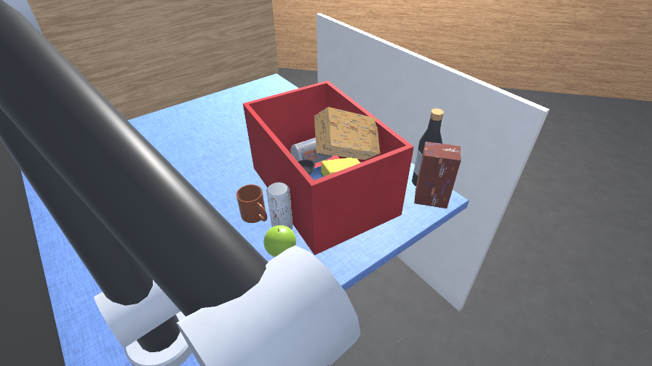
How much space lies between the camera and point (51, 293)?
81.5 centimetres

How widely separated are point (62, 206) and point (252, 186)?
501mm

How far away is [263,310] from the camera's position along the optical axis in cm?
26.4

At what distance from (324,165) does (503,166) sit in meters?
0.60

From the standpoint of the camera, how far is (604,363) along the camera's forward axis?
148.2cm

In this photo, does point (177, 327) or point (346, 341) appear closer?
point (346, 341)

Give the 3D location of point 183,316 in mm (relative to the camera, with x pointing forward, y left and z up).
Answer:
(734, 279, -261)

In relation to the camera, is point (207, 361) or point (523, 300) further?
point (523, 300)

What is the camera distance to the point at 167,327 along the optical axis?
66.2cm

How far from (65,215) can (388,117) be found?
121.3cm

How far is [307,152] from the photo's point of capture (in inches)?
42.67

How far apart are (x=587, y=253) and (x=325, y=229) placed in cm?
169.8

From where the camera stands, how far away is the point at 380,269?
182.6 centimetres

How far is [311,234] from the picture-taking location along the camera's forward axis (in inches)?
33.41

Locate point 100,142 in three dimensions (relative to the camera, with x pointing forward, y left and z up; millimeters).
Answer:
(313, 188, 34)

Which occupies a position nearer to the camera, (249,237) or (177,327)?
(177,327)

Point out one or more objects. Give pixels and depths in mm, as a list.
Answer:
- box (346, 134): 856 mm
- can (279, 205): 862 mm
- mug (253, 207): 931 mm

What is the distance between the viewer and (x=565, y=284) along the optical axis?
1.75m
